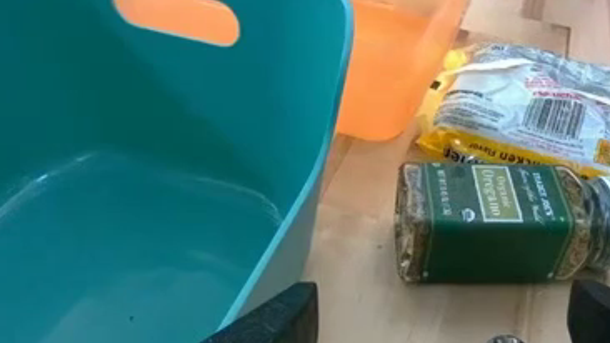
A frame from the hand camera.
With the surface at (510,308) set to zero depth, the surface at (209,215) sits at 4.7 cm.
With the surface at (49,52) set to zero depth, the surface at (519,52) sits at 4.1 cm.
The depth at the surface at (19,40) is 26.3 cm.
Along the camera's viewing axis, the surface at (97,188) is 29.6 cm out.
The surface at (150,188) appears at a camera distance of 29.5 cm.
